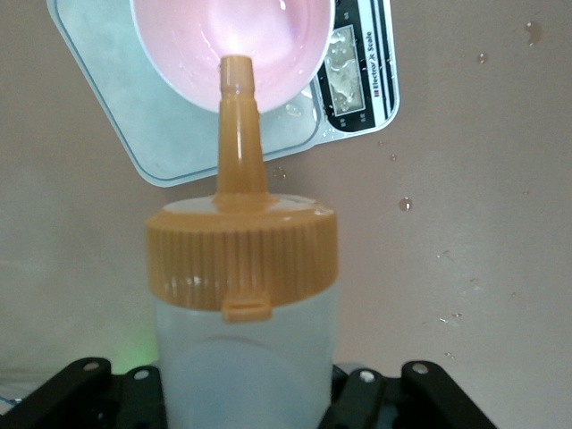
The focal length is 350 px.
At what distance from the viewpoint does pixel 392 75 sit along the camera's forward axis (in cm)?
23.0

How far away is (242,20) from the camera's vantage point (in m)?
0.20

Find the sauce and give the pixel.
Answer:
(243,314)

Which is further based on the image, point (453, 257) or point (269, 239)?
point (453, 257)

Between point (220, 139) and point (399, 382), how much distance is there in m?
0.14

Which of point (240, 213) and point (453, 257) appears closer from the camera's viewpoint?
point (240, 213)

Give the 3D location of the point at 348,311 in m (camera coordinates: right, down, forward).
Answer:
(0.065, 0.104, 0.375)

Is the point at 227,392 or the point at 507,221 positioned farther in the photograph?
the point at 507,221

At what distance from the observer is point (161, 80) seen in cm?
22.5

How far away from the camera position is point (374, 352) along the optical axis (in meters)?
0.41

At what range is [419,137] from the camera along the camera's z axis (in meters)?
0.27

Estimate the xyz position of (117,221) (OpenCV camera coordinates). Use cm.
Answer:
(-16.4, 0.5, 33.1)

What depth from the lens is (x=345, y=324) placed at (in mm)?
386

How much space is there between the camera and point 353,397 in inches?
4.03

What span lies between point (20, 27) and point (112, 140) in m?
0.10

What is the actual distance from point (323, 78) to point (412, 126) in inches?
3.29

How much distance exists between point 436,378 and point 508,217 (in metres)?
0.26

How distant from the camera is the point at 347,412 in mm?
98
